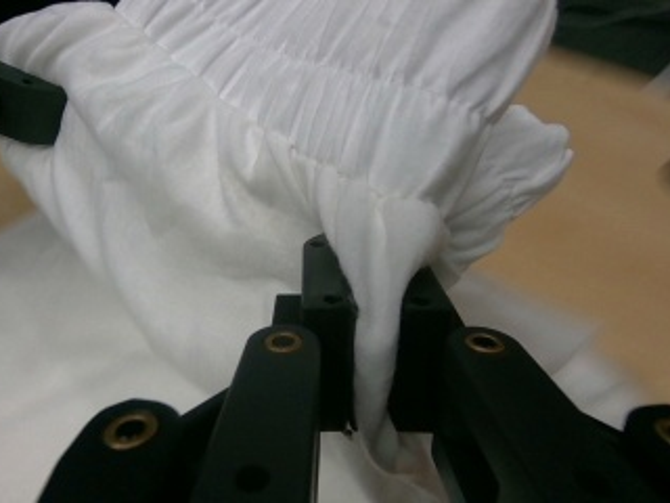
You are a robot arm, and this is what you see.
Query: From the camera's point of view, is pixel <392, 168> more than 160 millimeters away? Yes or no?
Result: no
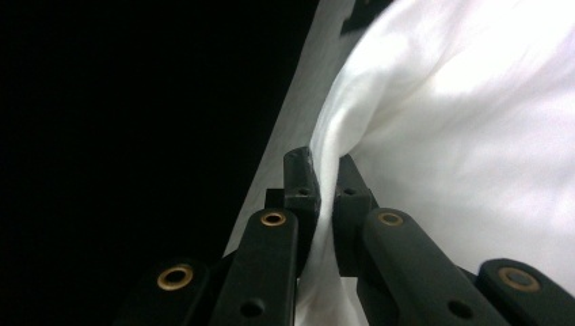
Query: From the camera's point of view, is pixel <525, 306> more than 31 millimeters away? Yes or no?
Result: yes
